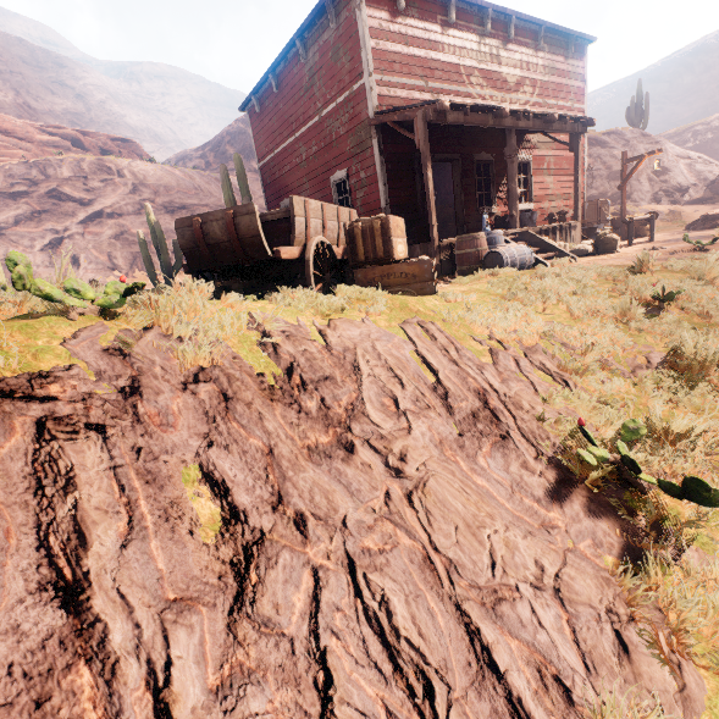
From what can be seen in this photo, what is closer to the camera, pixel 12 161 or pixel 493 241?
pixel 493 241

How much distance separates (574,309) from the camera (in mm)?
4800

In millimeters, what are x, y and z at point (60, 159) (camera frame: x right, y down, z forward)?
(-25315, -16926, 34504)

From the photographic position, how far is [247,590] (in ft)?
5.02

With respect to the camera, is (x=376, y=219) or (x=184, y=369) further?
(x=376, y=219)

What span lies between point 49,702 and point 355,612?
1.00 meters

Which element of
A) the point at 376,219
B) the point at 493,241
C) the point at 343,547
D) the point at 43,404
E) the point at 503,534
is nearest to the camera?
the point at 43,404

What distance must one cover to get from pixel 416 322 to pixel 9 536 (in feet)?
10.6

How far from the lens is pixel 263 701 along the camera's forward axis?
4.32 feet

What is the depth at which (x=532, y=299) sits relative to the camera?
5060 millimetres

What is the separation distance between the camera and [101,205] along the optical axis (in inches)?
1273

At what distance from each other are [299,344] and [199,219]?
2844 mm

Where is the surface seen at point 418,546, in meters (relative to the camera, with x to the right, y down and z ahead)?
(0.31, 0.98, 2.01)

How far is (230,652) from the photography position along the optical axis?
4.47 ft

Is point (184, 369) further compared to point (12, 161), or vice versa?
point (12, 161)

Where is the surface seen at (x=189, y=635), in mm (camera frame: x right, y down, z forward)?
(-586, 958, 1343)

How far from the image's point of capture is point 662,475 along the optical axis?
2880 mm

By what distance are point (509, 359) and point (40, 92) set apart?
309 ft

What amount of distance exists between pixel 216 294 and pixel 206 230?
2.68 ft

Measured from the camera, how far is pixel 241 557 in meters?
1.59

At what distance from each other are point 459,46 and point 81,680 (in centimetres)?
1436

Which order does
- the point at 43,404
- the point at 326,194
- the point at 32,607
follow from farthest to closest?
the point at 326,194
the point at 43,404
the point at 32,607

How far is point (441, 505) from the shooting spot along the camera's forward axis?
229 cm
